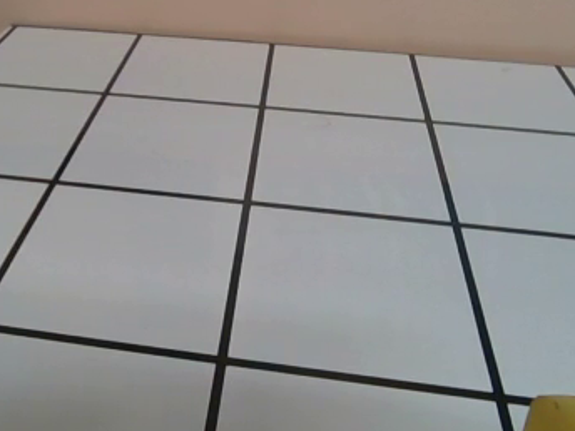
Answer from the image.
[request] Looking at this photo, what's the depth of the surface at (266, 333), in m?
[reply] 0.262m
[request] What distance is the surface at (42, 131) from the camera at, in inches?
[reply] 14.4in
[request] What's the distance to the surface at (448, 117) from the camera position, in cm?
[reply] 41.7cm
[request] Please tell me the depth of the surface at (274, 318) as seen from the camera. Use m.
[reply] 0.269m
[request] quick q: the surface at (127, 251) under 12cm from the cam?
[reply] no
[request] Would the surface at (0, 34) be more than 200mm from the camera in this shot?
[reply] yes
